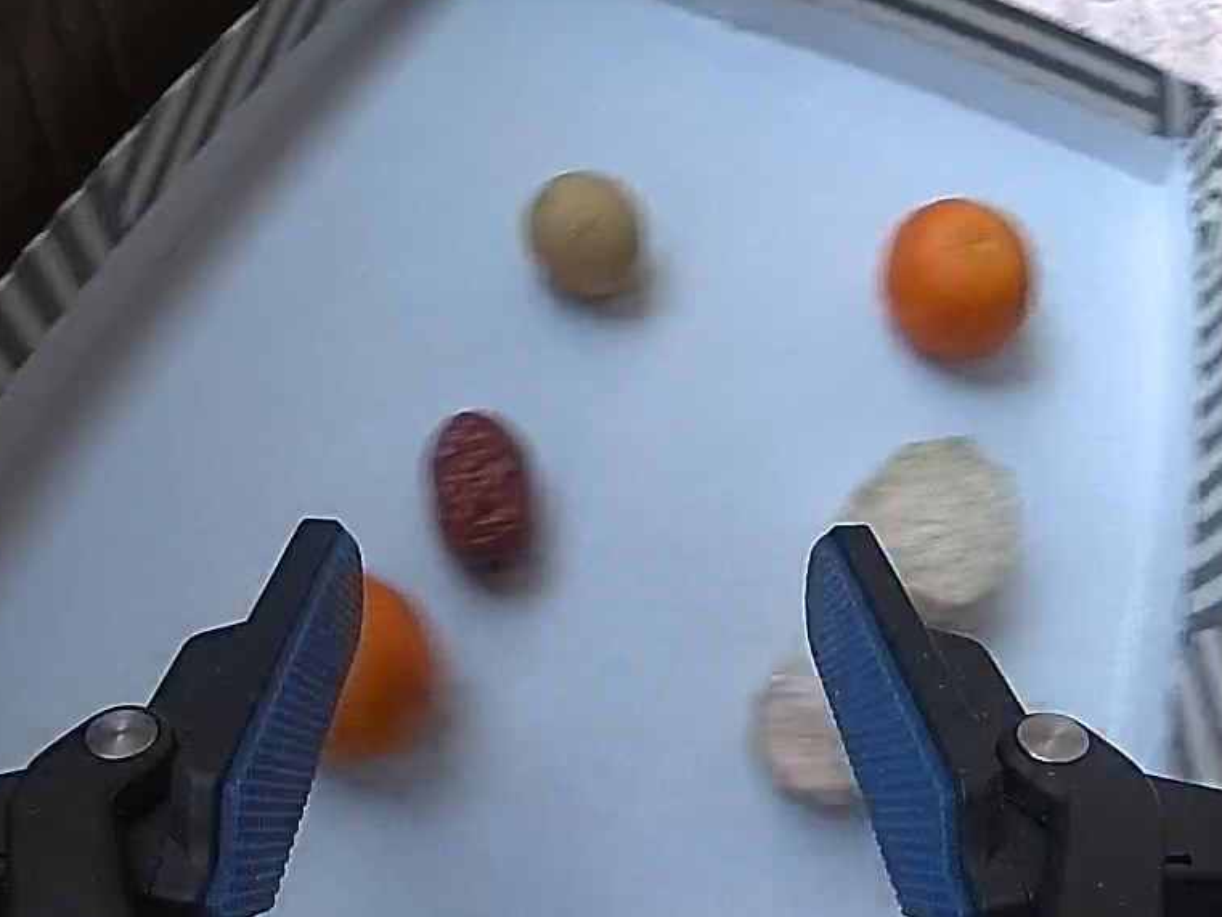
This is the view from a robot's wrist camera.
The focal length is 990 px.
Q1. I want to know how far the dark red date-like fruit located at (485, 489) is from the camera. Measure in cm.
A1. Approximately 16.5 centimeters.

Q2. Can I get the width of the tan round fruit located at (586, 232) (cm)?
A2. Roughly 2.2 centimeters.

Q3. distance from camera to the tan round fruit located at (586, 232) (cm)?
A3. About 19.4 centimeters.

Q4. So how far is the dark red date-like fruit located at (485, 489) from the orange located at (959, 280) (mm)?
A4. My estimate is 100 millimeters.

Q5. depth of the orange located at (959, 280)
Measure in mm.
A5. The orange located at (959, 280) sits about 187 millimeters away.

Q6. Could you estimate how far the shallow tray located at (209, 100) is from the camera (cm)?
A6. The depth is 19.7 centimeters.

